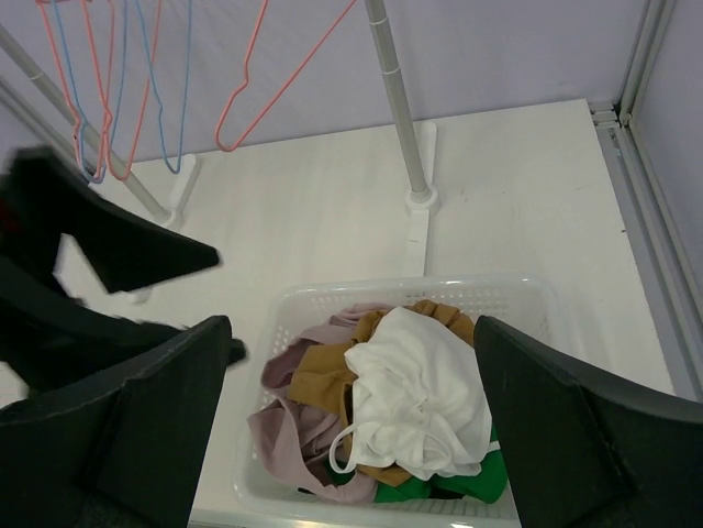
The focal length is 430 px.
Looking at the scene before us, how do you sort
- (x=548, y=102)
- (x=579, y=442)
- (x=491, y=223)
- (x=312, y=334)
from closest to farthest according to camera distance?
(x=579, y=442) < (x=312, y=334) < (x=491, y=223) < (x=548, y=102)

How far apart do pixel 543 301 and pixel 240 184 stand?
63.5 centimetres

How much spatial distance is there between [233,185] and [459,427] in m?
0.674

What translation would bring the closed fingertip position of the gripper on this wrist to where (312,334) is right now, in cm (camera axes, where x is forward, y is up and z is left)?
(37.3, -6.1, 5.1)

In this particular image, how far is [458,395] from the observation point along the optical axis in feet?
1.359

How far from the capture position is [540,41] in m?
0.703

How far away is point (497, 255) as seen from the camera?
0.639m

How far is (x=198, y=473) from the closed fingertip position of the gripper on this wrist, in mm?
64

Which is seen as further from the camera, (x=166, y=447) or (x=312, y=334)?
(x=312, y=334)

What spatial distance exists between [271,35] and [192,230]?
1.261 feet

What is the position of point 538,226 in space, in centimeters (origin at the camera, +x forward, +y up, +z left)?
(65.0, 6.5, -27.7)

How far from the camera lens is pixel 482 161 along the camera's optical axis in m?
0.750

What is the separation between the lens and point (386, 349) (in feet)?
1.397

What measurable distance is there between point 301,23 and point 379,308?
0.507 metres

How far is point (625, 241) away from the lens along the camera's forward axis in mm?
601

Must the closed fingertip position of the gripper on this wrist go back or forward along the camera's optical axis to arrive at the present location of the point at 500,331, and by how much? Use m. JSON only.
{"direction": "back", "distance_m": 0.024}

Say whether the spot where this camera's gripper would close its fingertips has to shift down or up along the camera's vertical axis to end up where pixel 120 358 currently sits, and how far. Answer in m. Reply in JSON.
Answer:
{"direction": "down", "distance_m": 0.020}

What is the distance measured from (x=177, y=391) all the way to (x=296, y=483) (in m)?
0.353

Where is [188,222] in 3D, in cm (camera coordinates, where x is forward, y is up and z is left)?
(85.4, 9.2, 33.4)

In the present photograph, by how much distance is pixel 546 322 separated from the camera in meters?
0.478

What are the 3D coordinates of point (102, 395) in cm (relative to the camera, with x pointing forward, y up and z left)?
(7.9, -2.4, 4.7)

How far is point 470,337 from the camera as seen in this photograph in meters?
0.491

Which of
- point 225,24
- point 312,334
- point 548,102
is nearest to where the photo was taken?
point 312,334

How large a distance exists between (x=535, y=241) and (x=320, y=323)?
33.9 cm

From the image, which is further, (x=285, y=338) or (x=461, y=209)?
(x=461, y=209)

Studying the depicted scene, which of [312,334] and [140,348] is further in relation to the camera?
[312,334]

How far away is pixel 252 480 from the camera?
1.461ft
